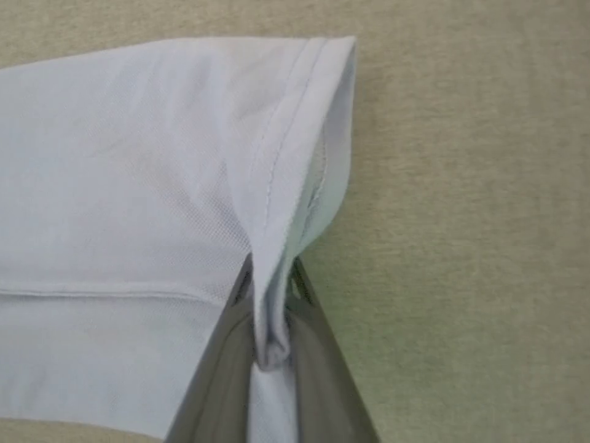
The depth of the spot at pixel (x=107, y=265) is 128 millimeters.
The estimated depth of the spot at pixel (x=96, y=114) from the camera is 135 millimeters.
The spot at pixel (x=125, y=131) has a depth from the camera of 134 millimeters.
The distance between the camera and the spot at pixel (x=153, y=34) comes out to 140 millimeters.
